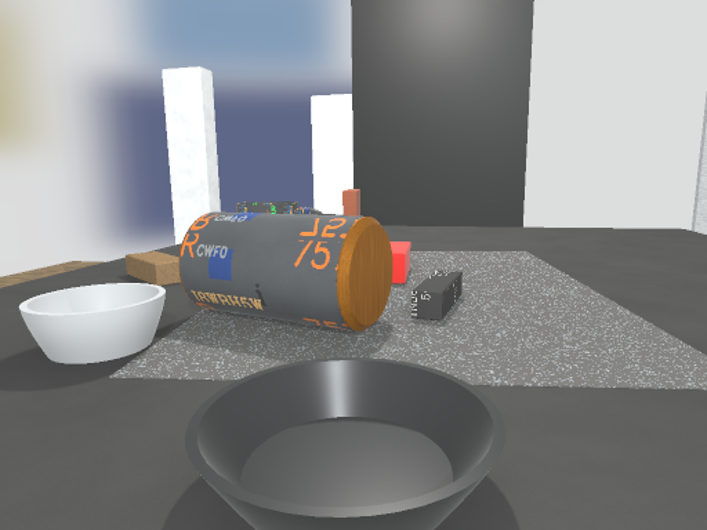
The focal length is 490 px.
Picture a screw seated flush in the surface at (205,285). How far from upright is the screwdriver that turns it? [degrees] 74 deg.
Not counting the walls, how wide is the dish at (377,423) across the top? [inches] 3 inches.
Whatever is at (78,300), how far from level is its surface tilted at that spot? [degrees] 75 deg.
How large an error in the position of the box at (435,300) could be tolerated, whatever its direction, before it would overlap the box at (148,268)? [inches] 8 inches.
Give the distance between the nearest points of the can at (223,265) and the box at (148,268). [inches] 3 inches.
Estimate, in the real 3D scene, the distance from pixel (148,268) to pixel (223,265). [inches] 6 inches.
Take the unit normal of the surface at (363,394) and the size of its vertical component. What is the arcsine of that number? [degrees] 32 deg.
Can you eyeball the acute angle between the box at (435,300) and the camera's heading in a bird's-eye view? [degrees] 22 deg.
